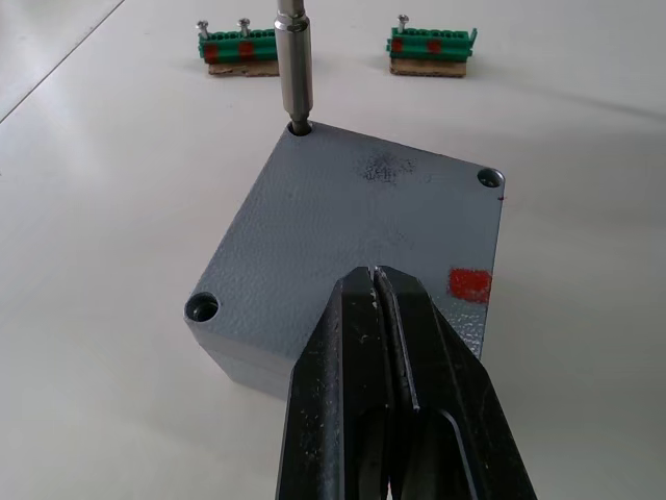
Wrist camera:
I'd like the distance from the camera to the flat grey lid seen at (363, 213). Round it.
Roughly 12 cm from the viewpoint.
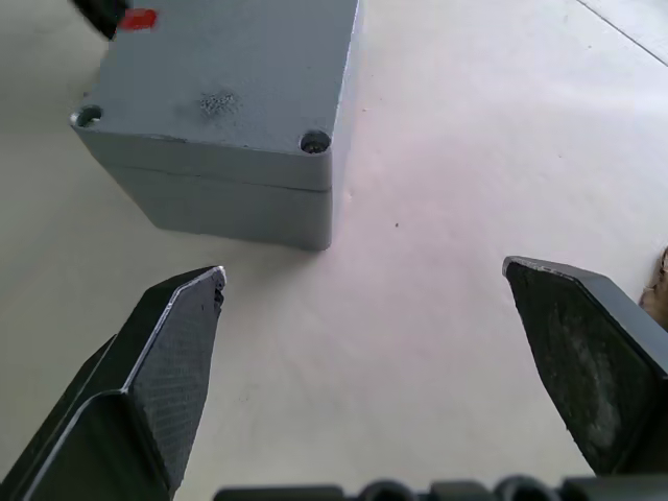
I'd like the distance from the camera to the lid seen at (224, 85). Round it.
Roughly 11 cm from the viewpoint.
